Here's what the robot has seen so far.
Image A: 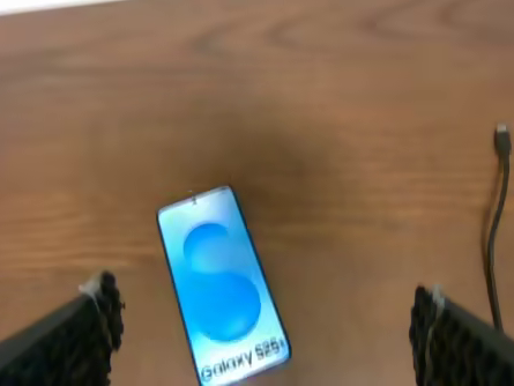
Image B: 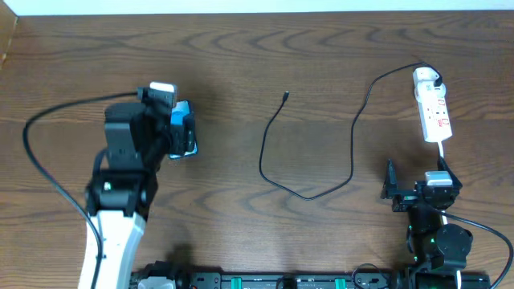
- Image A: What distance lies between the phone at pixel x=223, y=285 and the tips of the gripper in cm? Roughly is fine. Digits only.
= 22
